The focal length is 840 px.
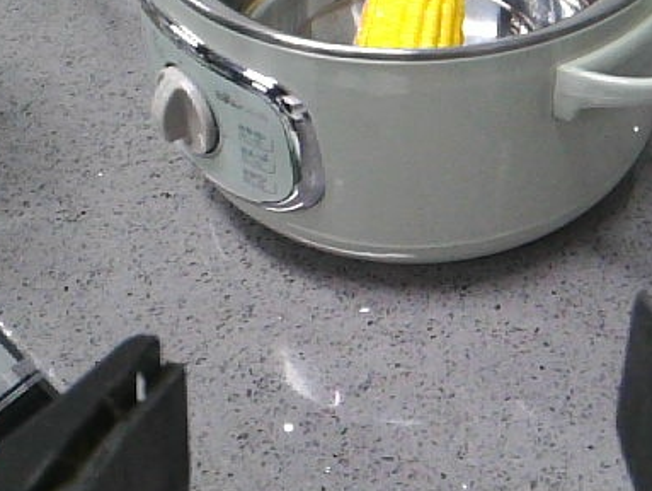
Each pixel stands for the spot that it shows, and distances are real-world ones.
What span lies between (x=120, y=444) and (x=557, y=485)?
267mm

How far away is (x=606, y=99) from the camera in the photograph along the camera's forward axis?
0.29 m

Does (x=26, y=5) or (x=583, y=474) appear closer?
(x=583, y=474)

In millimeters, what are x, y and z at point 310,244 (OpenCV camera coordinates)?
(-7, 0, 383)

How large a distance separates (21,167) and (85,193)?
45mm

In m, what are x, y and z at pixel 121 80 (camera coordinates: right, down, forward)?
(-0.123, -0.099, 0.509)

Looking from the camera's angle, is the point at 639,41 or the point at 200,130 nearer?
the point at 639,41

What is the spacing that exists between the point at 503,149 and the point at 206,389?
162 millimetres

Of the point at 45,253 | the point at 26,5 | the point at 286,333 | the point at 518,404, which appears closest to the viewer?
the point at 518,404

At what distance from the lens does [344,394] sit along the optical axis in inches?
14.25

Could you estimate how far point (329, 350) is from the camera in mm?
376

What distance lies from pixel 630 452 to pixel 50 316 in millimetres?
334

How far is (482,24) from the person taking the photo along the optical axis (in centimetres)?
44.8

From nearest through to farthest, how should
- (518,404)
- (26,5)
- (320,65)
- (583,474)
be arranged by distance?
(320,65), (583,474), (518,404), (26,5)

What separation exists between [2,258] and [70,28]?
190 mm

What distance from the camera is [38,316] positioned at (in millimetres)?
403

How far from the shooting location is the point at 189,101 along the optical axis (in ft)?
1.12

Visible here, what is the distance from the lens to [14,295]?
412 mm

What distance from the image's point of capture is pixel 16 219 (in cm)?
44.4

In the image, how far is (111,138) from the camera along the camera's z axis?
47.7cm

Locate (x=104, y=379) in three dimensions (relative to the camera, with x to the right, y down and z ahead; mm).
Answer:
(-25, 15, 102)

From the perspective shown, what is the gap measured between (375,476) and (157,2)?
0.21 metres

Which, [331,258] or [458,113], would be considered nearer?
[458,113]
